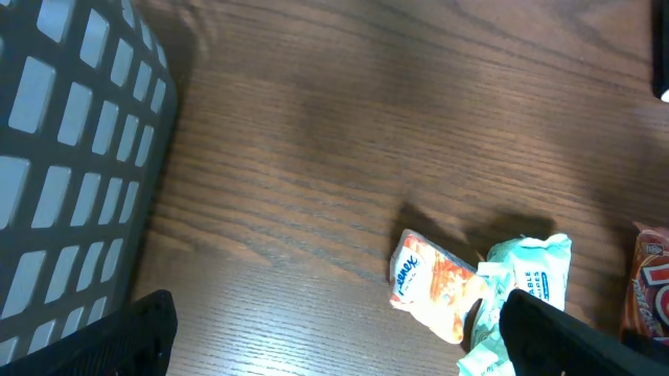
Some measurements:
For the snack near (437, 286), the width is 0.057m.
The depth of the snack near (437, 286) is 0.215m.
